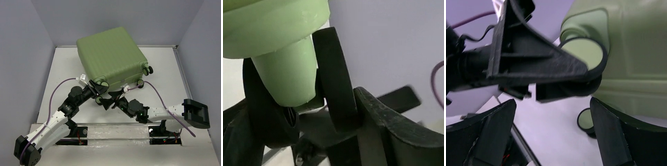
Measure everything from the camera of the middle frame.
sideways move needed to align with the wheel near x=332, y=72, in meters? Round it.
0.01 meters to the right
